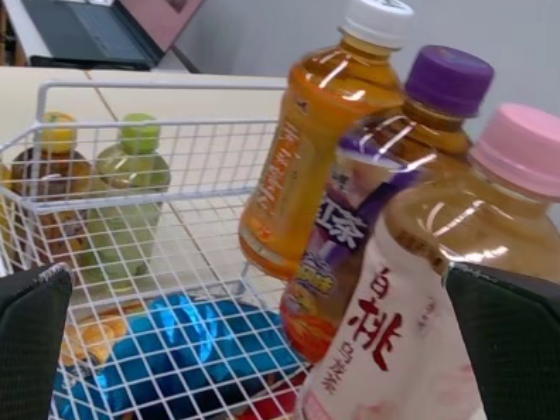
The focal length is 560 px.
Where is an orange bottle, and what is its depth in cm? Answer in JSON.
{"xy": [341, 84], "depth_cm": 27.6}
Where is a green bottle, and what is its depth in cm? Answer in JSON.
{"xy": [130, 168], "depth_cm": 42.7}
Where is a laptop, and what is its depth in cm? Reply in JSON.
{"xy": [127, 34], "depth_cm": 117.1}
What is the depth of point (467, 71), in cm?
22.0
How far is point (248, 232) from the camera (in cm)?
33.8
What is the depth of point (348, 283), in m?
0.27
